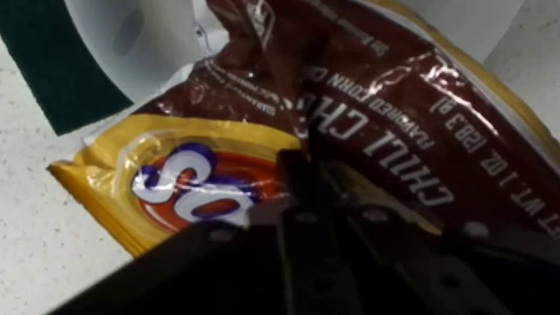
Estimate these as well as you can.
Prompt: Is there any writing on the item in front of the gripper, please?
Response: Yes, there is.

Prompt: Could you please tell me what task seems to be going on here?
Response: The gripper seems to be grasping or handling a bag of chips.

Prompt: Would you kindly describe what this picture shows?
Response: A dark gripper is at a shiny brown and yellow bag of chili-flavored corn snacks on a pale speckled surface, with a white rounded object and a dark green strip behind it.

Prompt: How much more distant from the viewpoint is pixel (153,61) than the pack at (348,107)? A rough figure will do. Say it as you would aloud.
Response: one hundred thirty-nine millimetres

